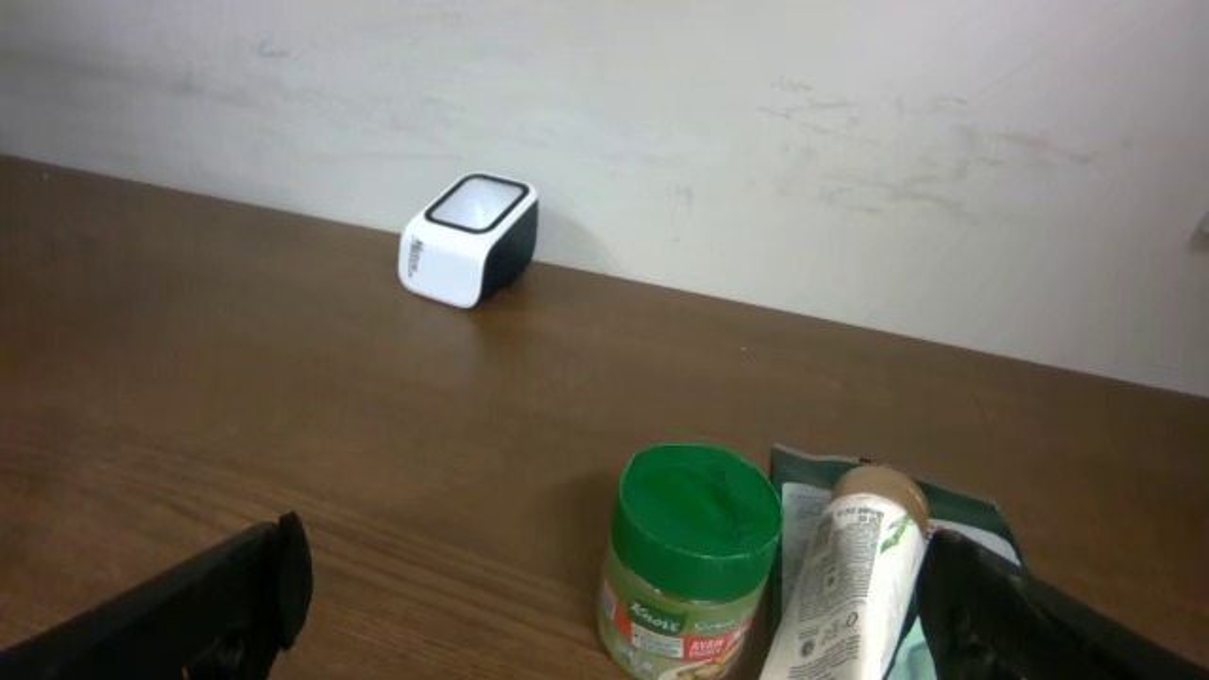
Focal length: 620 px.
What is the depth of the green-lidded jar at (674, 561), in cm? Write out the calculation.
True size ≈ 6.0 cm
Edge pixels: (609, 549), (765, 579)
Apparent size = √((765 − 609)² + (579 − 549)²) = 159 px
Distance = focal length × true size ÷ apparent size = 620 × 6.0 ÷ 159 = 23.4 cm
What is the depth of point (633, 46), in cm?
55.1
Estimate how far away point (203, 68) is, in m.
0.68
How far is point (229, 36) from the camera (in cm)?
65.1
